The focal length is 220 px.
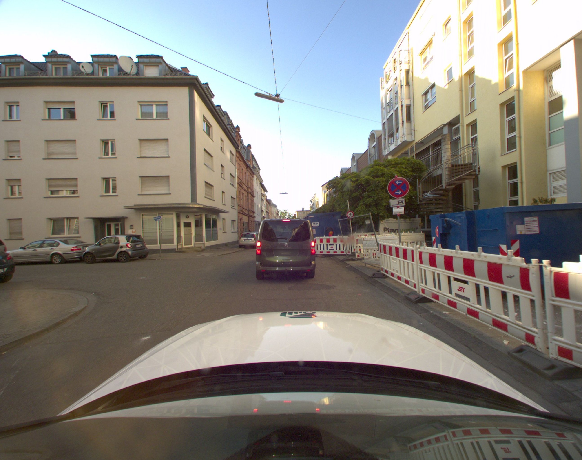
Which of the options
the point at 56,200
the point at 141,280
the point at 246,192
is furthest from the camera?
the point at 246,192

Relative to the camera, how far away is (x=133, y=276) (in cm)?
821

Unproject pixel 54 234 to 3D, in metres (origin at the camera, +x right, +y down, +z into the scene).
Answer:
(-17.33, 0.31, 16.28)

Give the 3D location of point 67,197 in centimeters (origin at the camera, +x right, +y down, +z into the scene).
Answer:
(-1595, -230, 1585)

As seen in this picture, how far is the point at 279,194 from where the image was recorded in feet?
114

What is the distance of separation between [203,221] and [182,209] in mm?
2003

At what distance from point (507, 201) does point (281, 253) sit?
1105 cm

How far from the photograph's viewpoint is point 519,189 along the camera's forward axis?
9.06 meters

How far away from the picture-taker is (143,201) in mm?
16085

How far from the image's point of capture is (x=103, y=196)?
16.0 metres

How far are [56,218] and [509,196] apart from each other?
91.2 ft

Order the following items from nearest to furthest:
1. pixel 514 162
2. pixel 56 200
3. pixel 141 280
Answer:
pixel 141 280, pixel 514 162, pixel 56 200

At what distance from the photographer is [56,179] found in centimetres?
1607

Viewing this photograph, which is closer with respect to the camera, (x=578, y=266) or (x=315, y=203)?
(x=578, y=266)

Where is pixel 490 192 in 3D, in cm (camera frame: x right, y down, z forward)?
(980, -180, 1052)

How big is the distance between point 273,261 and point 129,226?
1470 centimetres

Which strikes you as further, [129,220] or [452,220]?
[129,220]

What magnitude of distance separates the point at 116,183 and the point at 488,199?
25.4 metres

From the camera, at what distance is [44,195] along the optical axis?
1595 centimetres

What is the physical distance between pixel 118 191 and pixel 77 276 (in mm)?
9709

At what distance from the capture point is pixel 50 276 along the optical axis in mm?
8762

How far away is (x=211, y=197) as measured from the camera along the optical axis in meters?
19.9

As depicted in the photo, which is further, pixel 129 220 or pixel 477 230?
pixel 129 220
